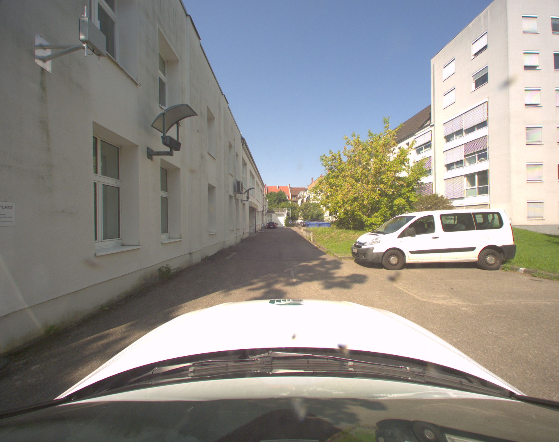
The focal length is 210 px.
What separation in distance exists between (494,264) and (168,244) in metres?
9.97

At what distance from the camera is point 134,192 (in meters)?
4.76

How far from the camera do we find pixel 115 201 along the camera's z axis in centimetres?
479

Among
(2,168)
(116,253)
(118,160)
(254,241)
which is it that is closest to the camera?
(2,168)

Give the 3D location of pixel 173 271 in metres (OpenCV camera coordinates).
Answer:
(-3.09, 1.43, 5.90)

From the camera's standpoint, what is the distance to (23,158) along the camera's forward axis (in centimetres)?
259

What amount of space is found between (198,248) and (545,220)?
26435 millimetres

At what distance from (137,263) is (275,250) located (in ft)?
25.3

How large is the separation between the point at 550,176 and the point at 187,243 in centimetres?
2759

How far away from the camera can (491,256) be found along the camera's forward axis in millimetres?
6561

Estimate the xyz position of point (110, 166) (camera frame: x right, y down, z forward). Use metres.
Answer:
(-3.94, -1.19, 4.77)

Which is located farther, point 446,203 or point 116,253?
point 446,203

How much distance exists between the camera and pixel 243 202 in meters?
19.3

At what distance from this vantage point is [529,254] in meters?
8.36

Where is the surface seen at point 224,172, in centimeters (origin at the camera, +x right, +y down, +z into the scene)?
(-335, -266, 1188)

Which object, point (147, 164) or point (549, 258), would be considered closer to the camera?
point (147, 164)

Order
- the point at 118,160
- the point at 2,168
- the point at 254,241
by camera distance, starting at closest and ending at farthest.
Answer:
1. the point at 2,168
2. the point at 118,160
3. the point at 254,241

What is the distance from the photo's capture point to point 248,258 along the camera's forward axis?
878 cm

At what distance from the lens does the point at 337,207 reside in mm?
17420

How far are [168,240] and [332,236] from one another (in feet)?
37.7

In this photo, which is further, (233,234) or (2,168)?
(233,234)

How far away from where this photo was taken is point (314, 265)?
24.5 ft

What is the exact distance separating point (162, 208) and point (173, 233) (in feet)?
3.82
